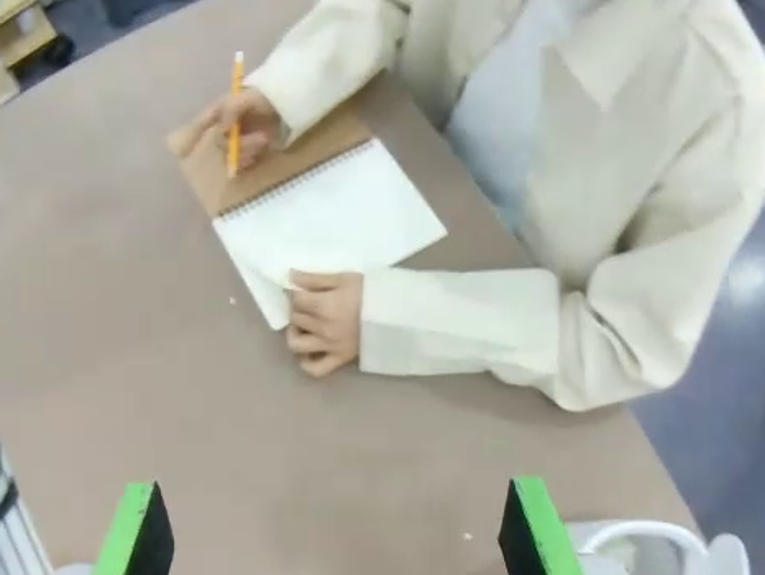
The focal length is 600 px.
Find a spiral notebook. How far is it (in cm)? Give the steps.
Position in the image: (348, 214)
Endpoints: (220, 237), (383, 145)
Size in the image = √((383 - 220)² + (237 - 145)²) = 187 px
True size ≈ 20.8 cm
Depth = focal length · true size / size in the image = 600 · 20.8 / 187 = 66.7 cm
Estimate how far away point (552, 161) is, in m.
0.544
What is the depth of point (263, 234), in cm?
61.0
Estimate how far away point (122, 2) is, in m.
1.636
